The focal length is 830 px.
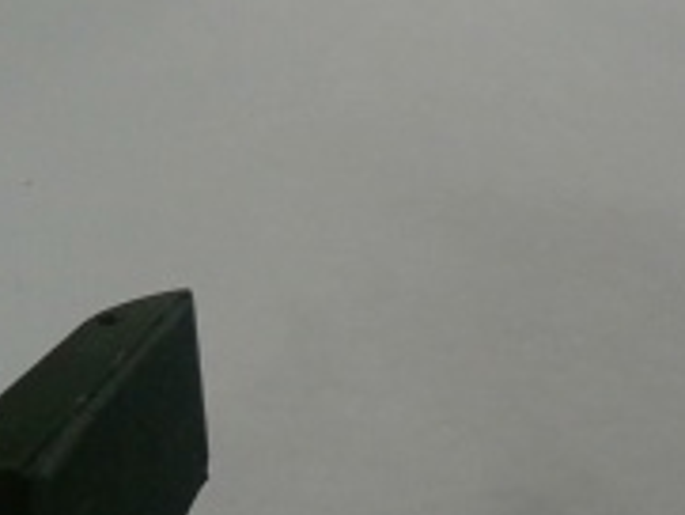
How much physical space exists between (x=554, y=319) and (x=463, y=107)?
0.068 metres

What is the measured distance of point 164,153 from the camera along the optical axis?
21.4cm

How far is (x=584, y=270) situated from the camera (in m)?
0.173

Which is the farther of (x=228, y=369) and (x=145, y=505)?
(x=228, y=369)

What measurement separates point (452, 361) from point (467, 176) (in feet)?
0.169

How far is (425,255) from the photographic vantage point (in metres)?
0.182

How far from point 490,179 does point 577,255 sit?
0.097 ft

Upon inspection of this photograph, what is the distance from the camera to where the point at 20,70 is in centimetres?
24.4

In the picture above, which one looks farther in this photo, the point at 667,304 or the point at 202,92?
the point at 202,92

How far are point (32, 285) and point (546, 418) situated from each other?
117 mm

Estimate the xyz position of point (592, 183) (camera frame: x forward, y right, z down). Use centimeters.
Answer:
(18.8, 5.9, -1.7)

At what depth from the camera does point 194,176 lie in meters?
0.207

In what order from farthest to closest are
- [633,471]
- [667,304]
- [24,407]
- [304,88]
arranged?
[304,88]
[667,304]
[633,471]
[24,407]

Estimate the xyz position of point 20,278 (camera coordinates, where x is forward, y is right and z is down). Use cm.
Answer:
(19.5, -7.1, 0.5)

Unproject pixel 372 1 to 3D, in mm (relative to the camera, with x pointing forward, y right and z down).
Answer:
(242, 10, -74)

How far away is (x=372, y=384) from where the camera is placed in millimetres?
164

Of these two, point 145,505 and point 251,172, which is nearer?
point 145,505

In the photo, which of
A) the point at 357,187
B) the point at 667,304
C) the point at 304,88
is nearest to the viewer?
the point at 667,304

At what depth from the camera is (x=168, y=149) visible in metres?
0.215

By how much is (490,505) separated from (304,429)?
0.039 m

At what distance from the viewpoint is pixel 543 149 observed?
0.197 metres

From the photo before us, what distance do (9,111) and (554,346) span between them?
158 mm

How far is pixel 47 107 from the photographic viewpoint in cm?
23.2
